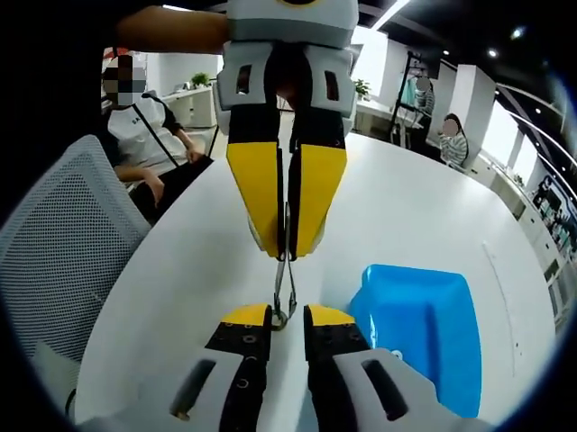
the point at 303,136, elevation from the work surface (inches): 5.4
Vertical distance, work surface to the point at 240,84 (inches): 6.2
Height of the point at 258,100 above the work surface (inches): 5.9
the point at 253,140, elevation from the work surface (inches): 5.3
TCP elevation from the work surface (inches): 1.3
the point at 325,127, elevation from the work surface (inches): 5.5
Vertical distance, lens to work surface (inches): 6.4
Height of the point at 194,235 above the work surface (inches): 0.0
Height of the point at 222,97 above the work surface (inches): 6.0
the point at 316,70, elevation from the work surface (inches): 6.6
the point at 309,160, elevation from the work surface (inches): 5.0
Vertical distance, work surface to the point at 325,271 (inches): 0.0
